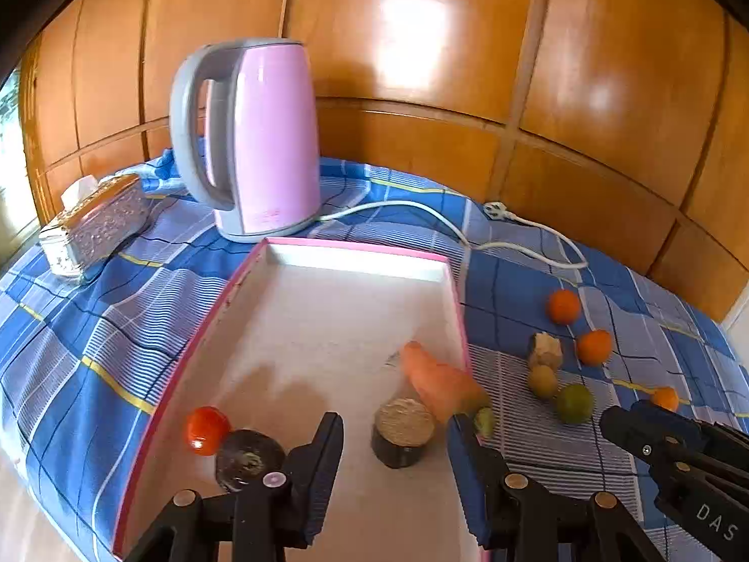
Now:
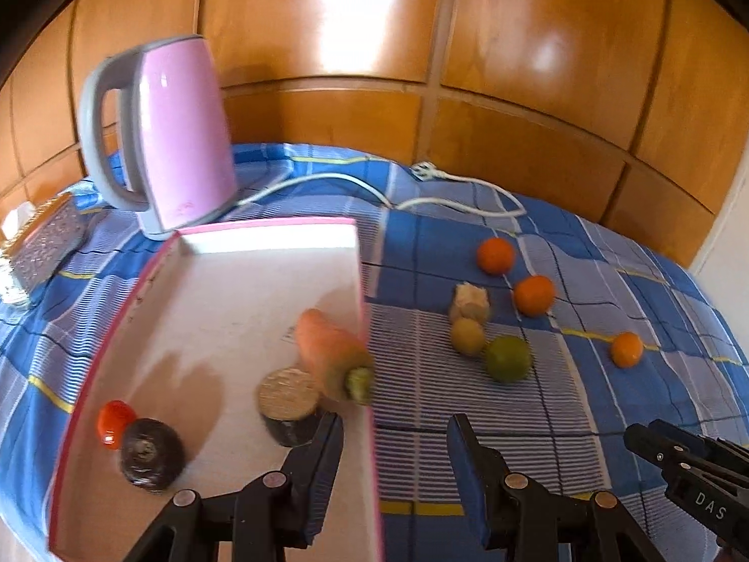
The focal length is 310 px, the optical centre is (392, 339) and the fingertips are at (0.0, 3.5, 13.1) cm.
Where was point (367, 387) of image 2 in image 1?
[491, 425]
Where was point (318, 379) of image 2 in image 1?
[441, 413]
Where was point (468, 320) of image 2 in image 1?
[545, 367]
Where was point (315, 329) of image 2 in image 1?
[427, 363]
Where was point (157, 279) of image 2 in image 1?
[244, 285]
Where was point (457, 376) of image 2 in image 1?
[532, 416]
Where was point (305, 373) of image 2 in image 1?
[419, 404]
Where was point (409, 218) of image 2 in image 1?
[489, 261]
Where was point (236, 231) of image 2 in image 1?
[330, 250]
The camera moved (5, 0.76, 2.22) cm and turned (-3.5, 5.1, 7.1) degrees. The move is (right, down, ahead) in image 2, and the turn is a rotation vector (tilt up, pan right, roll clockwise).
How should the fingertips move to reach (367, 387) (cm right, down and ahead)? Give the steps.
Same point in image 1: (491, 425)
Lens distortion: too large to triangulate
Estimated depth ≈ 12.4 cm
Right of the camera = (x - centre x) × depth / focal length = (367 - 392) × 12.4 / 310 = -1.0 cm
Down from the camera = (y - centre y) × depth / focal length = (387 - 339) × 12.4 / 310 = 1.9 cm
Offset = (right, down, depth) - fingertips = (-1.0, 1.9, 12.4) - (0.0, 3.5, 13.1) = (-1.0, -1.6, -0.7) cm
Between the fingers? maybe
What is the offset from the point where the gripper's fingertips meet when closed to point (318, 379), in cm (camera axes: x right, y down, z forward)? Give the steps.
Same point in image 1: (441, 413)
Lens distortion: small
With the camera's turn undone = (441, 413) rotated by (3.5, -5.1, -7.1) degrees = (420, 388)
Disparity in x = 420 - 318 = 102 px
Pixels from centre = 420 - 392 = 28 px
Depth = (focal length × move right - pixels from centre × move ahead) / disparity = (310 × 5 - 28 × 2.22) / 102 = (1550 - 62.16) / 102 = 1487.84 / 102 = 14.6 cm
Right of the camera ≈ -3.6 cm
Down from the camera ≈ 2.0 cm
Offset = (right, down, depth) - fingertips = (-3.6, 2.0, 14.6) - (0.0, 3.5, 13.1) = (-3.6, -1.5, 1.5) cm
Between the fingers? no
